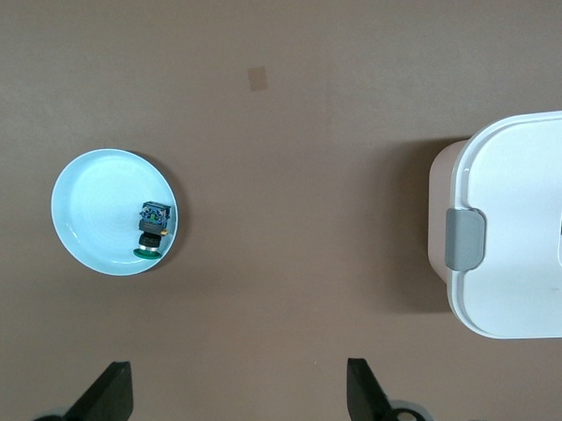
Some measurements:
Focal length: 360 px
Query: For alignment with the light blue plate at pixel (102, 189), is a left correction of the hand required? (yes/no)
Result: Yes.
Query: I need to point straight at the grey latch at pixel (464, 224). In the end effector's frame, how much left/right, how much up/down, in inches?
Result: To center the grey latch at pixel (464, 224) on the tool axis, the gripper moves 8.2 in to the right and 1.9 in up.
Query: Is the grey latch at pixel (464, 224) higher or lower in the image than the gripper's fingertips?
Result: The grey latch at pixel (464, 224) is higher in the image.
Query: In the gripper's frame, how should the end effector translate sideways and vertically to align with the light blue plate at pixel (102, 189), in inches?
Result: To center the light blue plate at pixel (102, 189) on the tool axis, the gripper moves 8.9 in to the left and 3.4 in up.
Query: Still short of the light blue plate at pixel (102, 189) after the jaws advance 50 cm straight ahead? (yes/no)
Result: No.
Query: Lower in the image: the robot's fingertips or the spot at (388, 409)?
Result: In the image, the spot at (388, 409) appears lower than the robot's fingertips.
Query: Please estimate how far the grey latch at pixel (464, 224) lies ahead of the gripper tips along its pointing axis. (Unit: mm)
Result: The approach-axis offset between the TCP and the grey latch at pixel (464, 224) is 201 mm.
